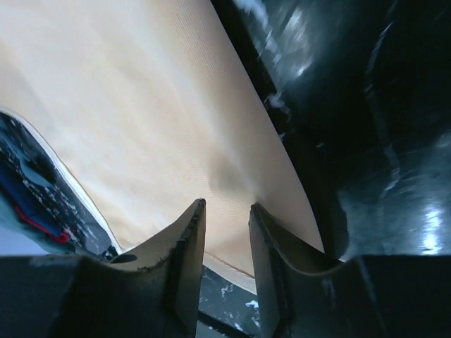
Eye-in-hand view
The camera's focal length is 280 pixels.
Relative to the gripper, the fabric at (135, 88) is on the left.
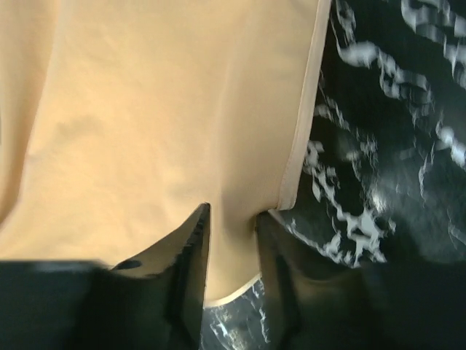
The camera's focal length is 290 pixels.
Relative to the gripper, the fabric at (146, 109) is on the left.
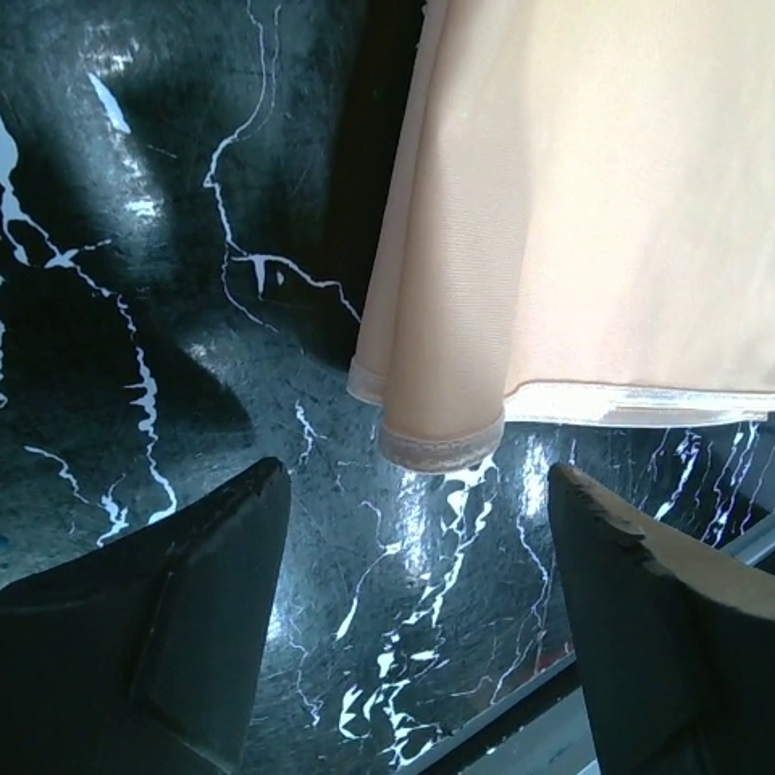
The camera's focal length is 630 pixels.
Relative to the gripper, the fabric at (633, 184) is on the right.
